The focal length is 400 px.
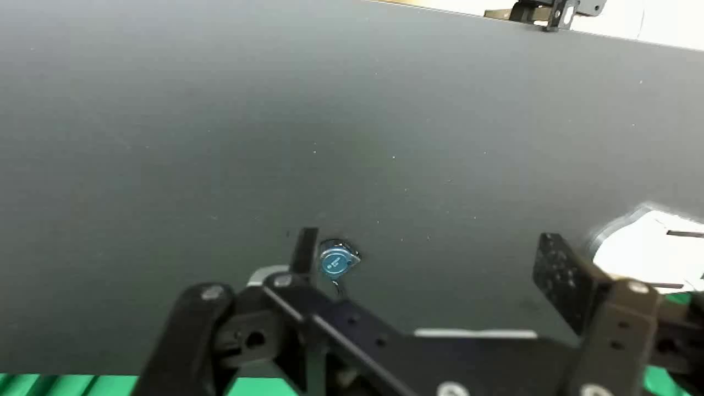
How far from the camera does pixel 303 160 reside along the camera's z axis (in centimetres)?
61.0

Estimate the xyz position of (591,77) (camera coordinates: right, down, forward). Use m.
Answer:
(0.352, -0.182, 0.598)

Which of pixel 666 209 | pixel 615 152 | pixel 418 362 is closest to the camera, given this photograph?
pixel 418 362

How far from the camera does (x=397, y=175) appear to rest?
636mm

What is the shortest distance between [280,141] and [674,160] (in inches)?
25.53

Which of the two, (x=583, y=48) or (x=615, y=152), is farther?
(x=615, y=152)

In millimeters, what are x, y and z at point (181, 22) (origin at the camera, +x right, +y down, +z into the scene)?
(-220, -226, 514)

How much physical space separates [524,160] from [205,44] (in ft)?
1.651

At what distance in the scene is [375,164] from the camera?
0.624m

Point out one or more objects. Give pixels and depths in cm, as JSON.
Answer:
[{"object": "measuring tape", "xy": [336, 260], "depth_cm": 65.2}]

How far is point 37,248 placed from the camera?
2.084ft

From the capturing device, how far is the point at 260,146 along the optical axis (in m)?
0.594

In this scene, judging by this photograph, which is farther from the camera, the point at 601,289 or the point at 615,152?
the point at 615,152

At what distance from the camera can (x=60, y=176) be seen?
23.12 inches

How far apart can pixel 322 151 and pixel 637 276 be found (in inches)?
24.54

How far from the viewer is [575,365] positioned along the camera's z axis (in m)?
0.077

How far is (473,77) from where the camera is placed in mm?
582

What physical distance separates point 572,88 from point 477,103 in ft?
0.474
